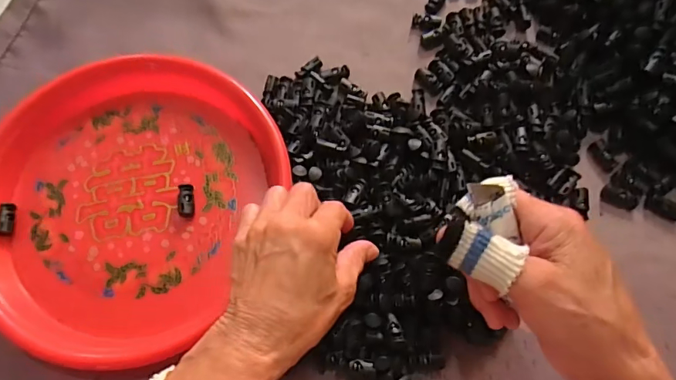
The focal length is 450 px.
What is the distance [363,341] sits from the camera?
323mm

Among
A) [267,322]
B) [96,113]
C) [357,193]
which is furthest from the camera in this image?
[96,113]

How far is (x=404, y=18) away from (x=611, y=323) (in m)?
0.33

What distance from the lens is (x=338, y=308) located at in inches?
10.60

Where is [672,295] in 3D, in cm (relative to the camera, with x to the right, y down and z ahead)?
(26.7, 8.5, 36.8)

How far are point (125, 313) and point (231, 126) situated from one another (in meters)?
0.18

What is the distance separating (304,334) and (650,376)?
6.68 inches

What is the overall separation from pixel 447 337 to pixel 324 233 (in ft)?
0.48

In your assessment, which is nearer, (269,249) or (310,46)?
(269,249)

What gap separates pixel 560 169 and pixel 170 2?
1.274ft

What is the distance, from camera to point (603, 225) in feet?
1.25

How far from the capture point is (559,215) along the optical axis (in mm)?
238

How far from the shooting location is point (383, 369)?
0.32 metres

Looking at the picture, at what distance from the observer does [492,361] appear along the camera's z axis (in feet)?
1.12

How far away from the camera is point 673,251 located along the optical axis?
1.228 ft

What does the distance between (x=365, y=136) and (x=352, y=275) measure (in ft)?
0.46

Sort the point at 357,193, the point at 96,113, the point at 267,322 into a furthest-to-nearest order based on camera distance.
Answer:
the point at 96,113 → the point at 357,193 → the point at 267,322

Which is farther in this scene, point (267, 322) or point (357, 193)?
point (357, 193)

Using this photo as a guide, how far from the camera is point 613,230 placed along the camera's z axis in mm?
380

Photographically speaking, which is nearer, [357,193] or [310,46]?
[357,193]

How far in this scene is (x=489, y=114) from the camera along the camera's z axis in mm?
392

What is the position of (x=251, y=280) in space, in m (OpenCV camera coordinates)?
(-0.052, 0.054, 0.263)

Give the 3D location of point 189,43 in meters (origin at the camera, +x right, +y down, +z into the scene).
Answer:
(-0.142, -0.139, 0.427)
